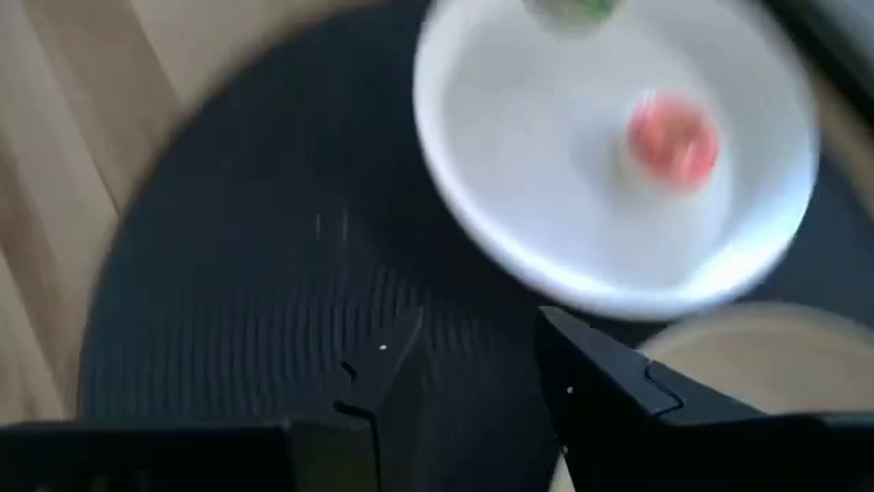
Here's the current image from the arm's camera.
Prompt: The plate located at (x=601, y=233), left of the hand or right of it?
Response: Right.

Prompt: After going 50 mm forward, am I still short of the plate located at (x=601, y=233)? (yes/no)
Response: Yes.

